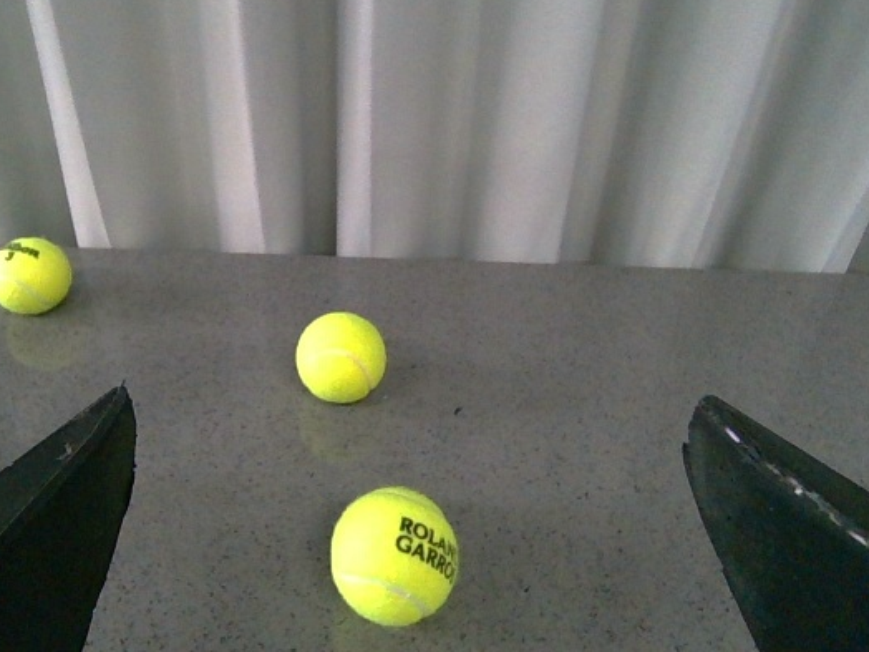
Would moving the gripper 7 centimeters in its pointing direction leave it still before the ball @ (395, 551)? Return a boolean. True
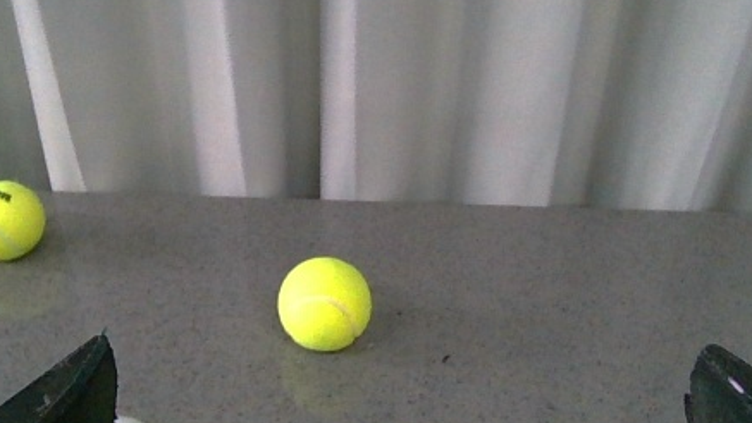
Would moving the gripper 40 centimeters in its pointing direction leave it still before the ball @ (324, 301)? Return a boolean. False
